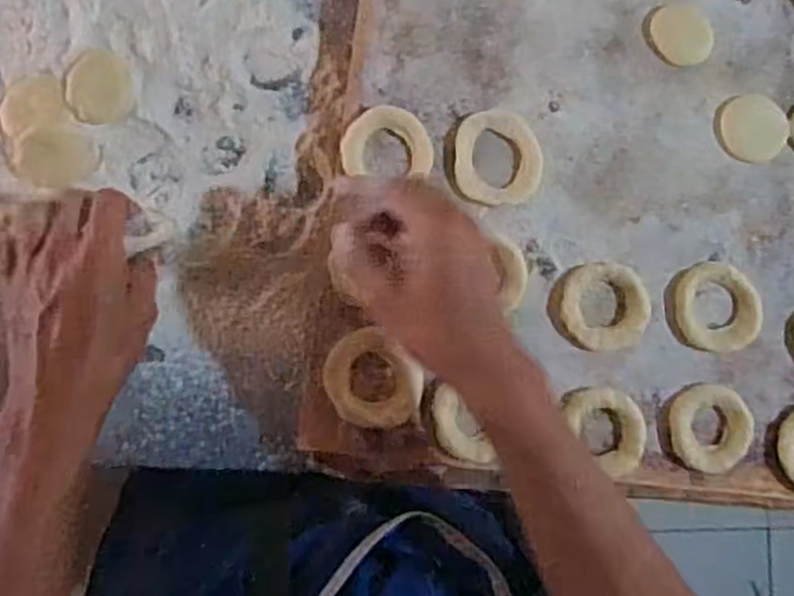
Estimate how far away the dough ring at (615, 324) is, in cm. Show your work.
Edges: (553, 303), (651, 303)
Actual size ≈ 6.7 cm
Size in pixels = 651 − 553 = 98 px
Focal length ≈ 730 px
Distance from the camera = focal length × actual size ÷ size in pixels = 730 × 6.7 ÷ 98 = 49.9 cm
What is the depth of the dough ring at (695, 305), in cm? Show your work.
Edges: (666, 308), (762, 308)
Actual size ≈ 6.8 cm
Size in pixels = 762 − 666 = 96 px
Distance from the camera = focal length × actual size ÷ size in pixels = 730 × 6.8 ÷ 96 = 51.7 cm
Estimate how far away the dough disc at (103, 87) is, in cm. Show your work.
Edges: (97, 48), (97, 125)
Actual size ≈ 5.2 cm
Size in pixels = 125 − 48 = 77 px
Distance from the camera = focal length × actual size ÷ size in pixels = 730 × 5.2 ÷ 77 = 49.3 cm
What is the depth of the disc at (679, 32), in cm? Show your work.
Edges: (645, 36), (714, 36)
Actual size ≈ 5.1 cm
Size in pixels = 714 − 645 = 69 px
Distance from the camera = focal length × actual size ÷ size in pixels = 730 × 5.1 ÷ 69 = 54.0 cm
